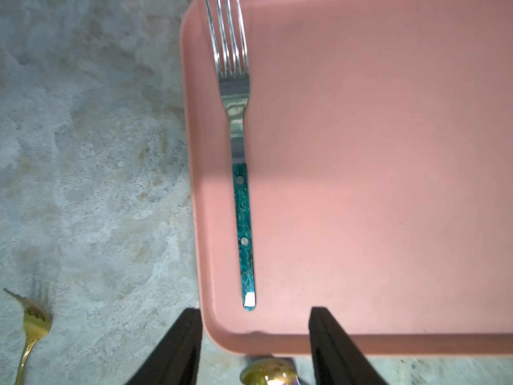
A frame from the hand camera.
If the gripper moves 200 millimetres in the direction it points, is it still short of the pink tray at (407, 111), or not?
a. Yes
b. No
b. No

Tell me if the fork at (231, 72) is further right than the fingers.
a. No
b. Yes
a. No

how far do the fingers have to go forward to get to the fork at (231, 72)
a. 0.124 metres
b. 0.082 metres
a. 0.124 metres

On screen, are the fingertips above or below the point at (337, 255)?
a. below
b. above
a. below

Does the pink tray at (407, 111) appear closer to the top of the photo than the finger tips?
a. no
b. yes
b. yes

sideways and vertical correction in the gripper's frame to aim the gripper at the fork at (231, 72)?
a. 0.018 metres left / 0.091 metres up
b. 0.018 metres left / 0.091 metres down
a. 0.018 metres left / 0.091 metres up

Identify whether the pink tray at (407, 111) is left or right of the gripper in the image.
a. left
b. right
b. right

